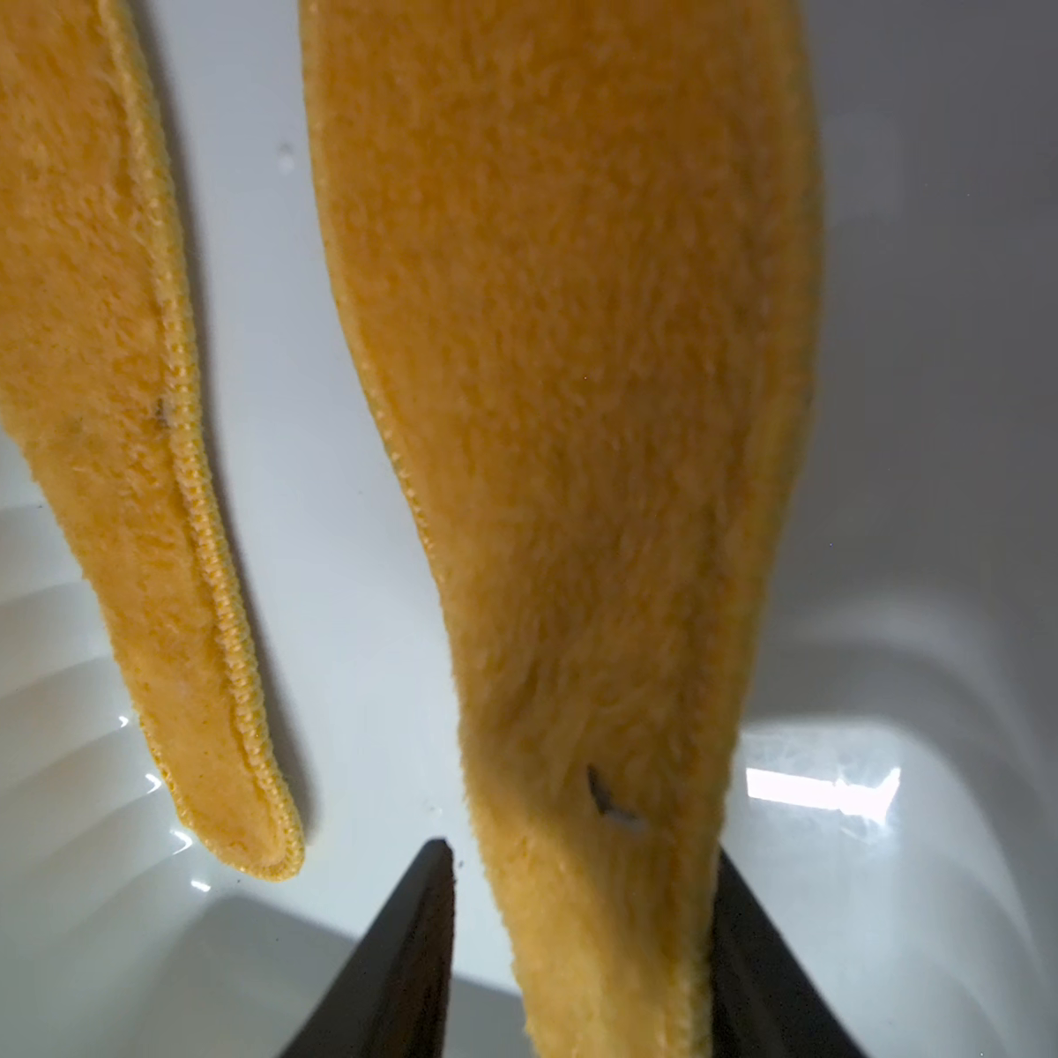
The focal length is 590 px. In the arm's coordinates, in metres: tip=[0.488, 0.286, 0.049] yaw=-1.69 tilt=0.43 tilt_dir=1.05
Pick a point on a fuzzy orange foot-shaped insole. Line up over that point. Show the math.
Fuzzy orange foot-shaped insole: pixel (569, 174)
Going straight down, the gripper lands at: (612, 777)
Offset right in the picture ≈ -0.003 m
Offset up in the picture ≈ 0.095 m
Picture right, in the arm's axes = (cos(yaw), sin(yaw)) = (cos(-1.69), sin(-1.69)) = (-0.119, -0.993)
Picture up, in the arm's axes = (-sin(yaw), cos(yaw)) = (0.993, -0.119)
Move = offset right * picture right + offset up * picture up = -0.003 * (-0.119, -0.993) + 0.095 * (0.993, -0.119) = (0.095, -0.008) m
Goal = tip + move = (0.488, 0.286) + (0.095, -0.008) = (0.583, 0.278) m
Length of the move = sqrt(0.095^2 + (-0.008)^2) = 0.095 m
Lined up to begin with (within 0.02 m)? 0.095 >= 0.02, so no
